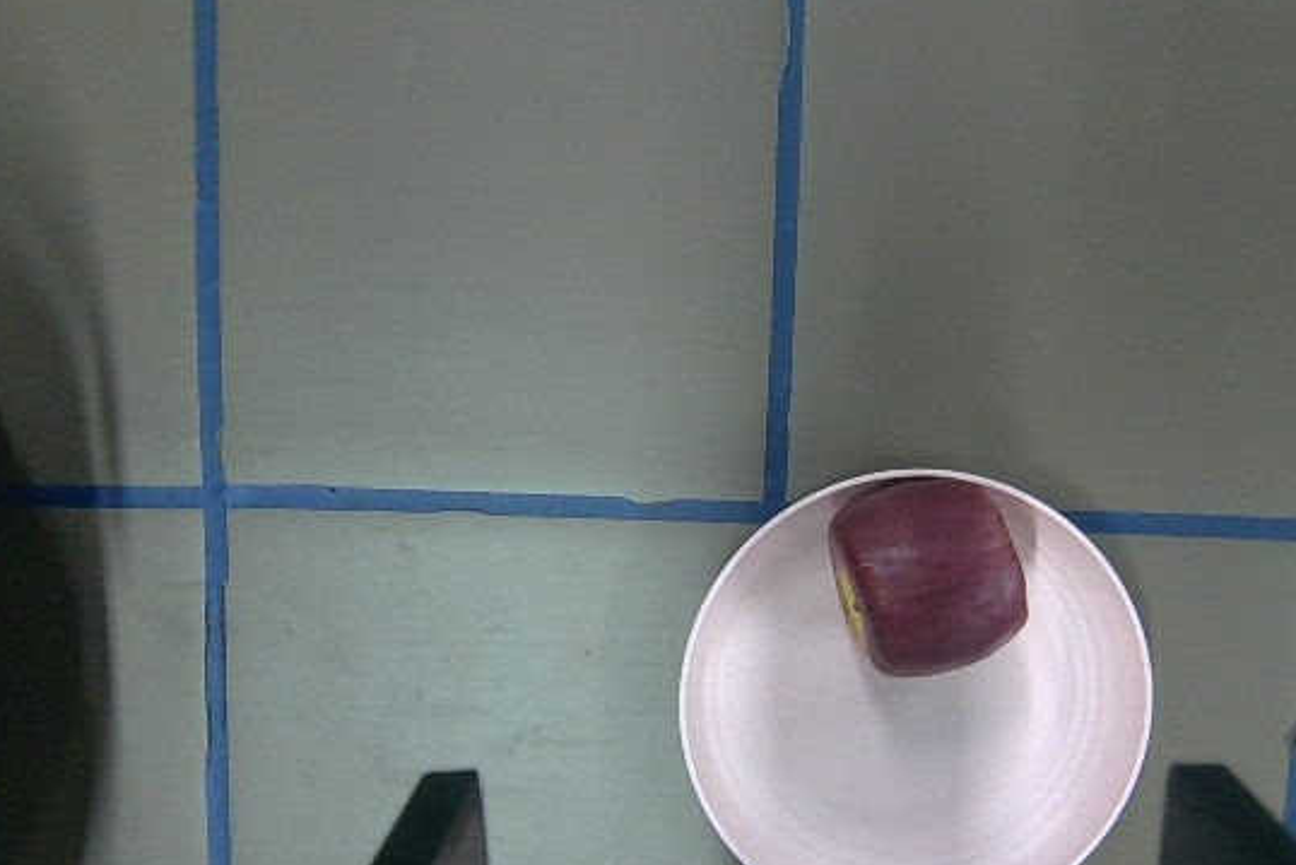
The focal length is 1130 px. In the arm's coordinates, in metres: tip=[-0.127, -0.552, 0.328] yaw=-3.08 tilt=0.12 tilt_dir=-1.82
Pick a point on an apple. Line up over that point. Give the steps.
Apple: at (926, 562)
Going straight down, the gripper lands at: (759, 548)
Offset right in the picture ≈ 0.060 m
Offset up in the picture ≈ -0.001 m
Picture right, in the arm's axes = (cos(yaw), sin(yaw)) = (cos(-3.08), sin(-3.08)) = (-0.998, -0.062)
Picture up, in the arm's axes = (-sin(yaw), cos(yaw)) = (0.062, -0.998)
Move = offset right × picture right + offset up × picture up = 0.060 × (-0.998, -0.062) + (-0.001) × (0.062, -0.998) = (-0.060, -0.003) m
Target = tip + move = (-0.127, -0.552) + (-0.060, -0.003) = (-0.187, -0.555) m
Distance to move = √((-0.060)² + (-0.003)²) = 0.060 m
Already lined up (within 0.02 m)? 0.060 ≥ 0.02, so no
